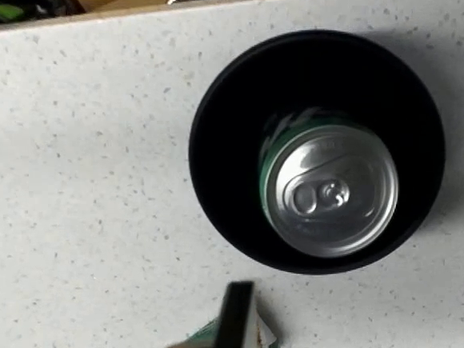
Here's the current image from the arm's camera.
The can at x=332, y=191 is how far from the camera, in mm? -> About 242 mm.
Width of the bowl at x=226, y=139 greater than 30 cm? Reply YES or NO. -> NO.
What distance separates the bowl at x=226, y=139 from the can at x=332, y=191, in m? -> About 0.081 m.
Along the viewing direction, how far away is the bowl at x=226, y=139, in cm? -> About 29.6 cm.
